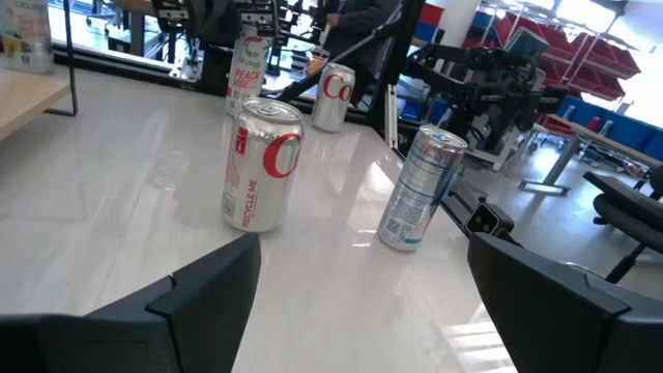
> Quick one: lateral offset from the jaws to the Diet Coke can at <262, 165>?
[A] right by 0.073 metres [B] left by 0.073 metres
B
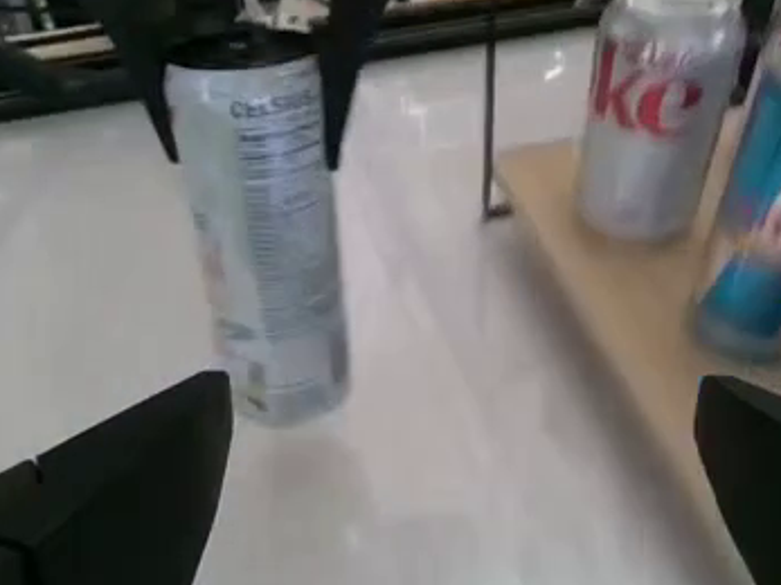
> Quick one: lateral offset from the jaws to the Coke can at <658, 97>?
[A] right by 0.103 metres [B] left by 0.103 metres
A
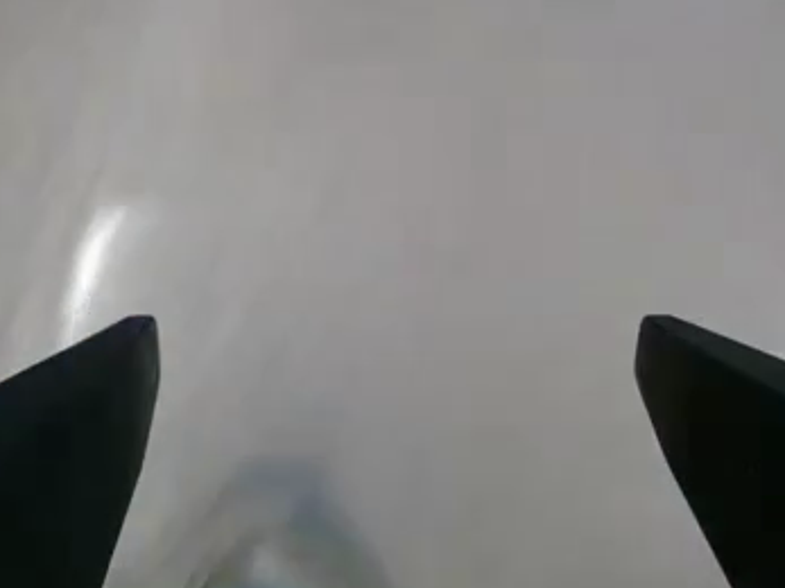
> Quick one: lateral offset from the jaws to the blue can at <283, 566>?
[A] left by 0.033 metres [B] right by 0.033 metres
A
